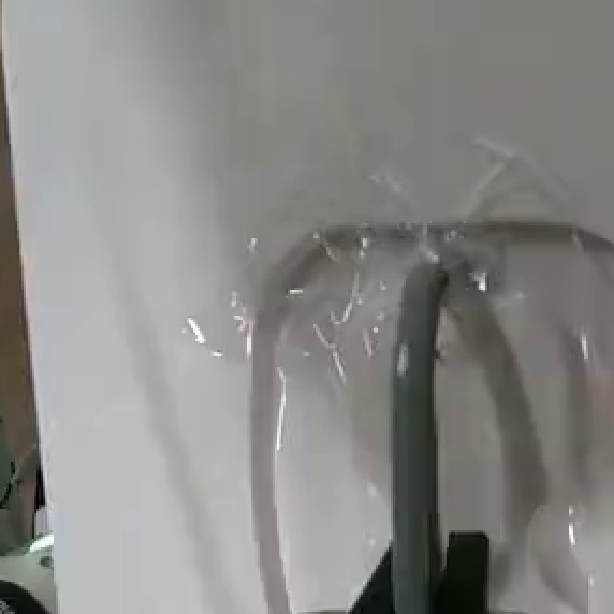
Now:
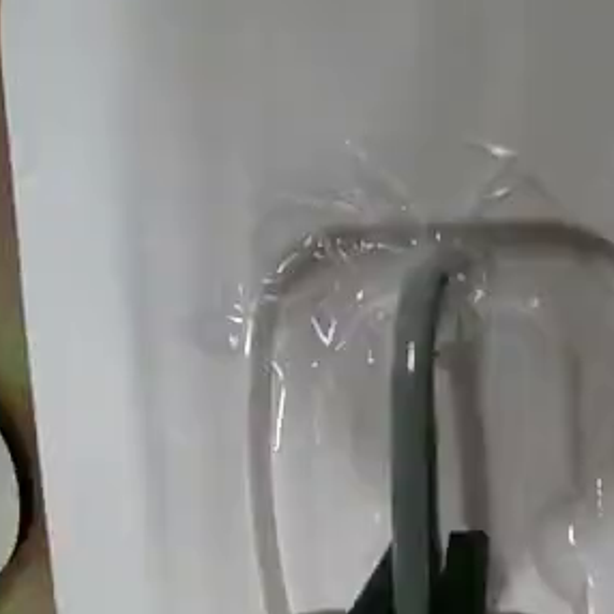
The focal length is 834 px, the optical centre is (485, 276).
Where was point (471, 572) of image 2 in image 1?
on the gripper
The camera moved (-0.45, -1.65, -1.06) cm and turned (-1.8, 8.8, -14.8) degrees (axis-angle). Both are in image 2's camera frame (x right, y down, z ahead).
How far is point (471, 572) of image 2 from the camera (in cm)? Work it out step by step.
In image 1: it moves with the camera, so can't triangulate
Depth by eye ≈ 12.9 cm
